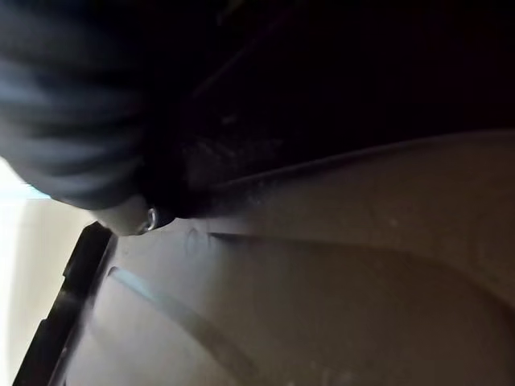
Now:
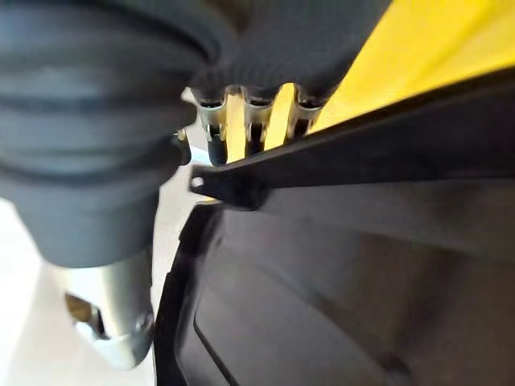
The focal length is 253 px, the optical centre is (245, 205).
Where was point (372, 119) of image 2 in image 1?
moved
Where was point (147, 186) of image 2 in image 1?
moved
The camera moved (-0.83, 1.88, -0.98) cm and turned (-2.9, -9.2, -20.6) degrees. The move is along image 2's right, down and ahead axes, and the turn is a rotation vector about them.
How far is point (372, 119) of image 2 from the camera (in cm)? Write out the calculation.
In image 1: it moved, so can't triangulate
Depth by eye ≈ 8.8 cm
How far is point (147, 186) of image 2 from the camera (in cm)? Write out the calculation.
In image 1: it moved, so can't triangulate
Depth by eye ≈ 8.9 cm
